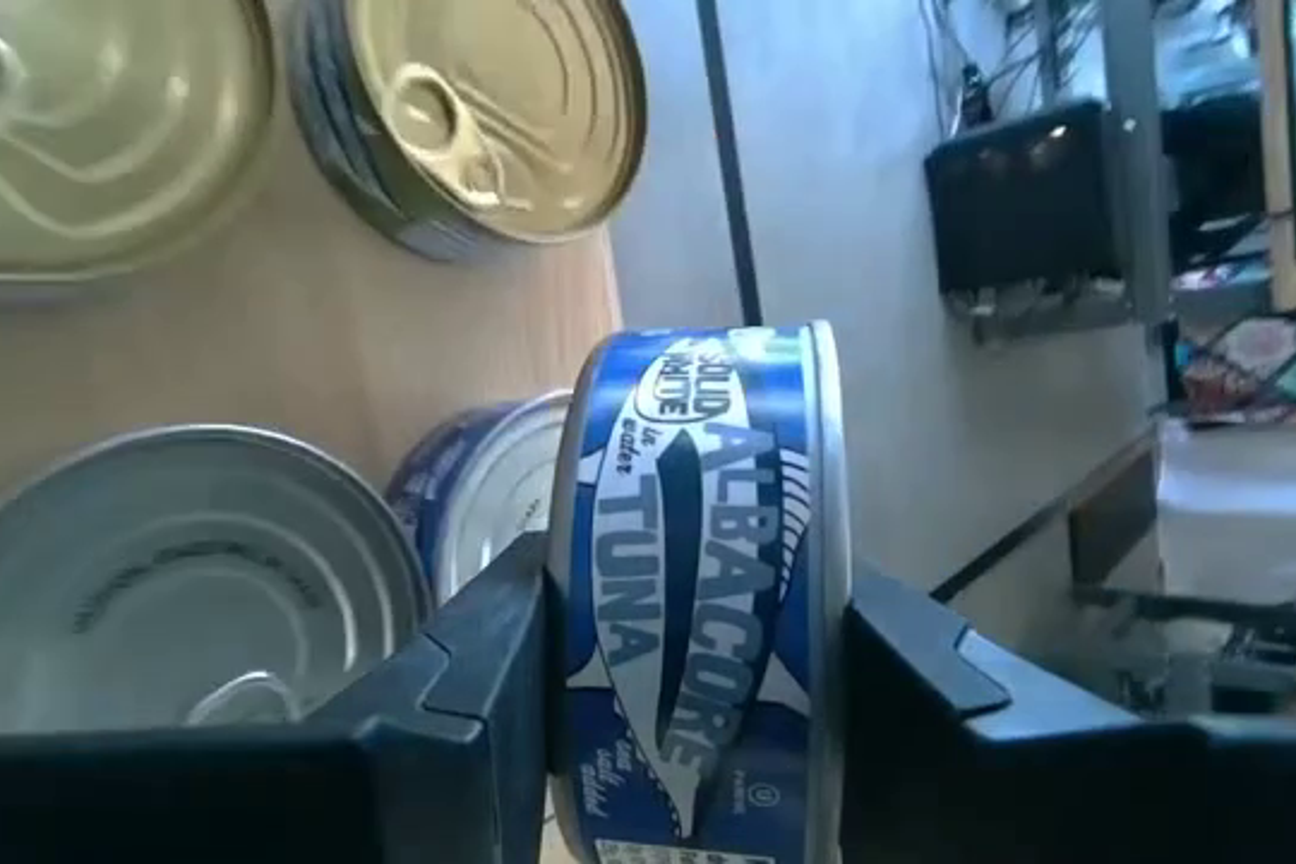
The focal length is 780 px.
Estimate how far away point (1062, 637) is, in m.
3.14
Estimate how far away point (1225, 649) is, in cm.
274.5
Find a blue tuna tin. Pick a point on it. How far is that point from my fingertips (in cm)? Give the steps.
Where the fingertips would meet: at (683, 566), depth ~ 10.9 cm
Blue tuna tin: at (702, 577), depth ~ 8.3 cm
Ahead = object depth - fingertip depth = 8.3 - 10.9 = -2.6 cm
Right of the fingertips ~ 0.0 cm
Down from the fingertips ~ -0.3 cm
Straight-line distance = sqrt(ahead**2 + right**2 + down**2) = sqrt((-2.6)**2 + 0.0**2 + (-0.3)**2) = 2.6 cm
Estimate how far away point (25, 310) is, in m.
0.14
